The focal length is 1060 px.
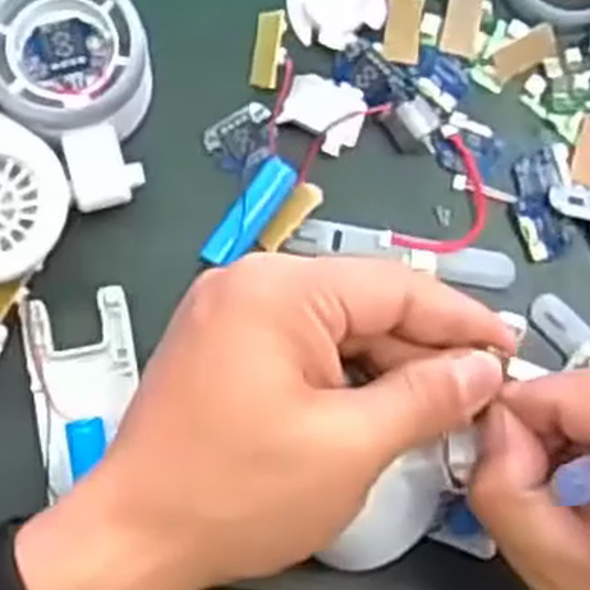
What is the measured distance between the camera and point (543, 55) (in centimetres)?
43.8

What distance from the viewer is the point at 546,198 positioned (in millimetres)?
427

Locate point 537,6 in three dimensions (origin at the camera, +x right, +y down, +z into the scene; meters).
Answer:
(0.103, -0.123, 0.438)

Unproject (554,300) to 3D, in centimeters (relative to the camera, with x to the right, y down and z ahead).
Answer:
(10.5, 0.2, 42.5)

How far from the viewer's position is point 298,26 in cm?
43.2

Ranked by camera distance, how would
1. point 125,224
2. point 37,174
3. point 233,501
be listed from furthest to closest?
point 125,224, point 37,174, point 233,501

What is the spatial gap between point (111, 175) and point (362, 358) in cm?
12.3

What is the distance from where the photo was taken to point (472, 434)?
34.7 centimetres

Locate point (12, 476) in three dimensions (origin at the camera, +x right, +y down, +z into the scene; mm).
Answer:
(-105, 67, 405)

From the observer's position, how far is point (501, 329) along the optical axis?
33.6cm

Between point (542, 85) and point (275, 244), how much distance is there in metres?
0.132

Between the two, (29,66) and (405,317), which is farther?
(29,66)

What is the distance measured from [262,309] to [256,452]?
0.132 ft

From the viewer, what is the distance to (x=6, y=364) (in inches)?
16.04

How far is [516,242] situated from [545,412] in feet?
0.394

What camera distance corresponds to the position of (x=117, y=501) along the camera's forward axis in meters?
0.300

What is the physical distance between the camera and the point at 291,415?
0.298 metres

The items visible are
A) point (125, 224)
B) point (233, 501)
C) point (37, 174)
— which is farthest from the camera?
point (125, 224)

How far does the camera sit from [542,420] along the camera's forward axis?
324mm

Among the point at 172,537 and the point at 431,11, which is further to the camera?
the point at 431,11

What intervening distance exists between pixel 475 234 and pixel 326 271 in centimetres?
13.3

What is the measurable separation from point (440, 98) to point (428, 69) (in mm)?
14

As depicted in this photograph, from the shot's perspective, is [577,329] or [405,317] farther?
[577,329]
